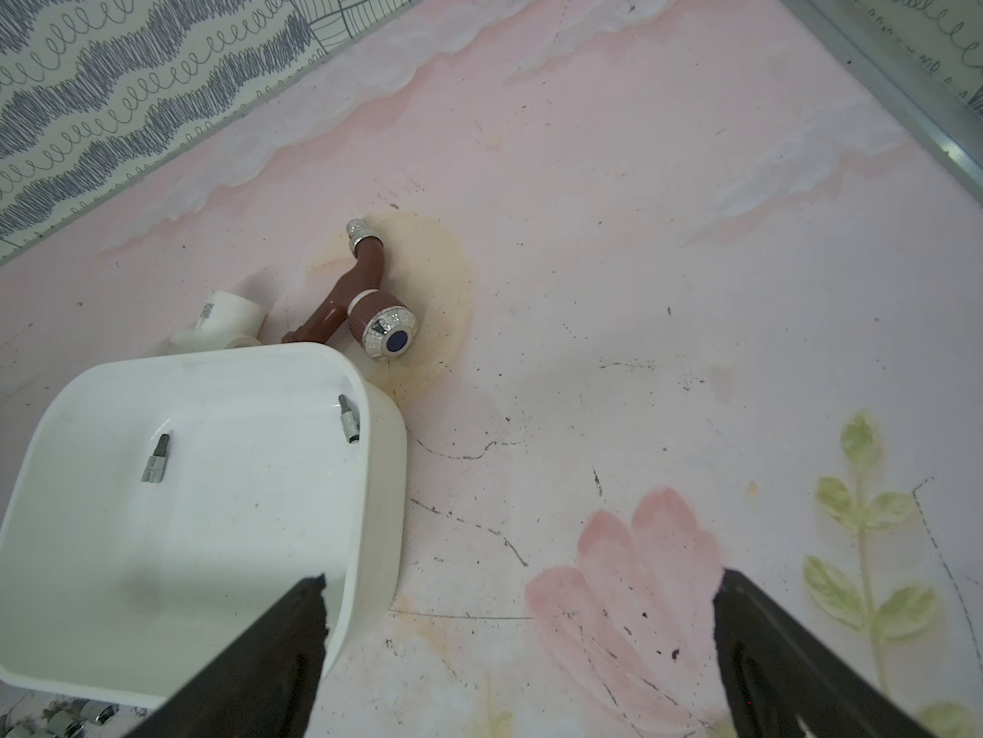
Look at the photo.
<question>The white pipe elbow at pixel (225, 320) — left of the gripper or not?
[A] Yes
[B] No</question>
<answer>A</answer>
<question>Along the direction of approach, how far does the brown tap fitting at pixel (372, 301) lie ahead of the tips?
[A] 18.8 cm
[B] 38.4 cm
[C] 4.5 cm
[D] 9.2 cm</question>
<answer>A</answer>
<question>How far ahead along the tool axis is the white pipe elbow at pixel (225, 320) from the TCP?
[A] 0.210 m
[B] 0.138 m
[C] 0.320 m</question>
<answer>A</answer>
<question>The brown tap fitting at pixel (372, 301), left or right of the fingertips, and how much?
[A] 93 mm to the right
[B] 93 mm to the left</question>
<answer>B</answer>
